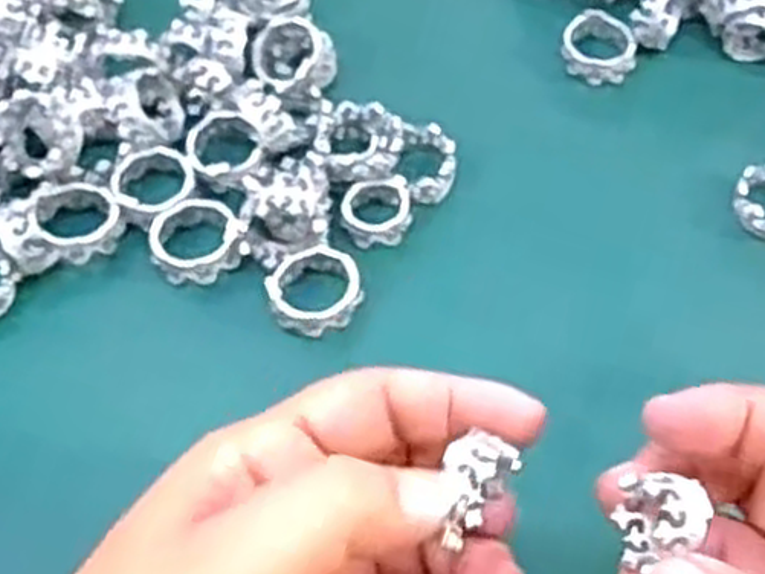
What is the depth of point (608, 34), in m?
0.42
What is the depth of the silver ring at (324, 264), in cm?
35.2
